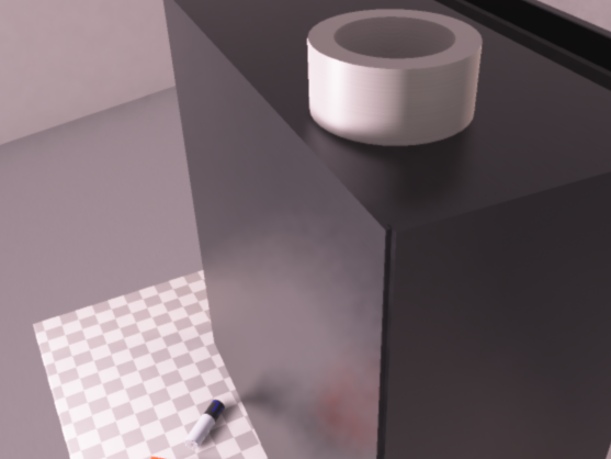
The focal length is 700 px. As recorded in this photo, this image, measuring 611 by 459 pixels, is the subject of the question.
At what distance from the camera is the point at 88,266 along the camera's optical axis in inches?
95.92

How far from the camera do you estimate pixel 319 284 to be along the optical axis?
0.463 m

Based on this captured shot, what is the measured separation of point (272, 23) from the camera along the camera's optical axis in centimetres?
60.2

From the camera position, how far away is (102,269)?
241.8 centimetres

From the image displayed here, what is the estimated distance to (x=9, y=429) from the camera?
73.42 inches

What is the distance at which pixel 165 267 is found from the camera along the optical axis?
2416 mm

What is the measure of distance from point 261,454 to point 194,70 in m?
0.446

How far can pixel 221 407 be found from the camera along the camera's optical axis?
86.2 cm

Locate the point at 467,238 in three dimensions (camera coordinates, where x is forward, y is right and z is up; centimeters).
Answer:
(36.3, 8.6, -0.5)

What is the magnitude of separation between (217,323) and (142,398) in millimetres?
134

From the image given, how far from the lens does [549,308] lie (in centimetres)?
42.6

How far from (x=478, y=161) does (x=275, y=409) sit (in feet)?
1.298

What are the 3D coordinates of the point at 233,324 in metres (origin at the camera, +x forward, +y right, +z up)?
(0.803, -0.083, -0.109)

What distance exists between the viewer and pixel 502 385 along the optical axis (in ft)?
1.482

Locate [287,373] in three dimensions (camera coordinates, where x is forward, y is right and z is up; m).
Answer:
(0.612, -0.015, -0.127)
